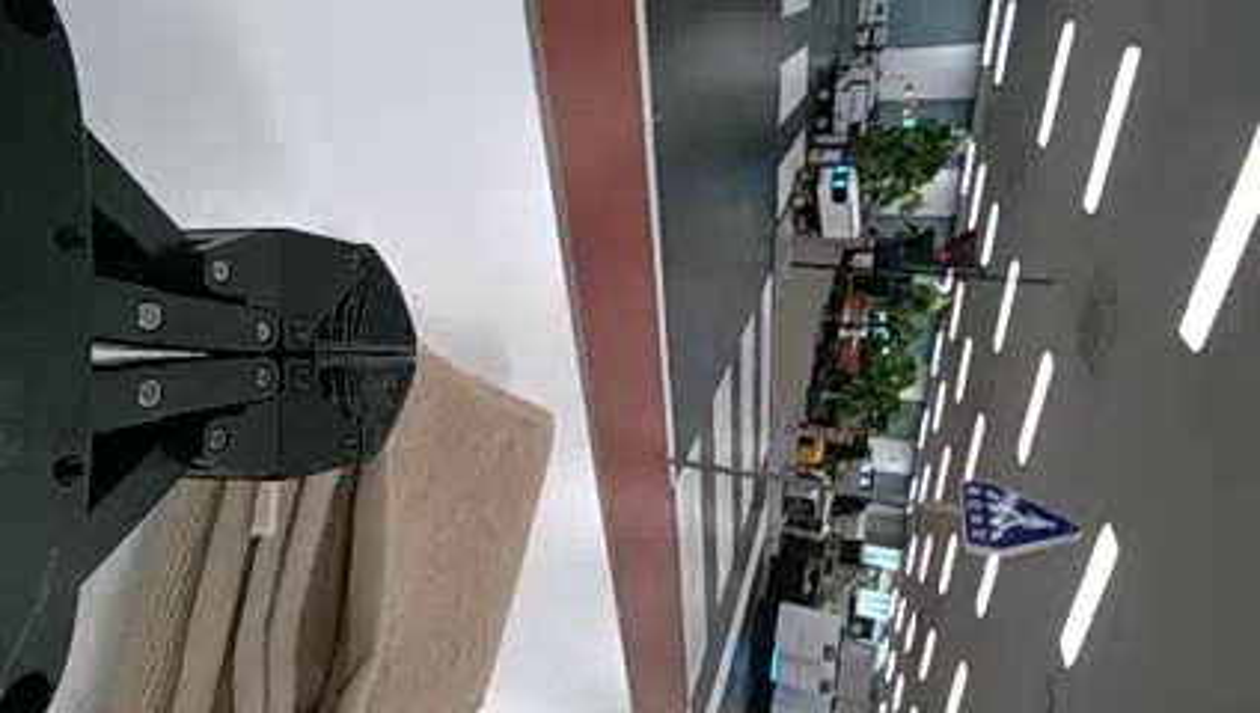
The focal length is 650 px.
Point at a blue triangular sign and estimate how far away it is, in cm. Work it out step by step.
Location: (1011, 527)
Edges: (964, 519), (1068, 519)
Size in the image = 1068 - 964 = 104 px
Real size ≈ 45.6 cm
Distance from the camera = focal length * real size / size in the image = 650 * 45.6 / 104 = 285.0 cm
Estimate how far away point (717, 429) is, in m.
4.93
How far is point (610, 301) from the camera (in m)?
2.82
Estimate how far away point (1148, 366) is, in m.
3.95
